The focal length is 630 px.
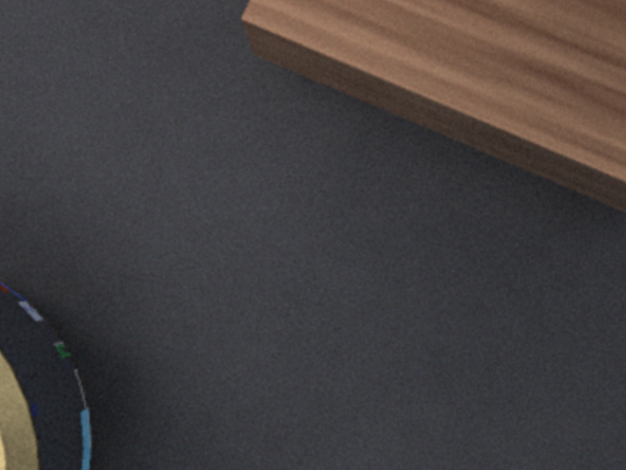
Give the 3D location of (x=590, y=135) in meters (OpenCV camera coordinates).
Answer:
(0.057, -0.020, 0.129)

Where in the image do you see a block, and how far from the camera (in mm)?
[490, 41], 131 mm

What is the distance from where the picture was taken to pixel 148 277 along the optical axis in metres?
0.153

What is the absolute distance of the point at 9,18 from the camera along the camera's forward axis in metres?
0.157

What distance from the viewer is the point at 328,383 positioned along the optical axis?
0.494 ft

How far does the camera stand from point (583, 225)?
15.1cm

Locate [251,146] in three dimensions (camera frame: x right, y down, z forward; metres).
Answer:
(-0.015, -0.022, 0.154)

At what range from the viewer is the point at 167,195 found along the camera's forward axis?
0.154 metres

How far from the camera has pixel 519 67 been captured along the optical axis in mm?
130

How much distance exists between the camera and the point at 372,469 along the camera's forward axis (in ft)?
0.490

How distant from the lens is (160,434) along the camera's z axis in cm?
15.1
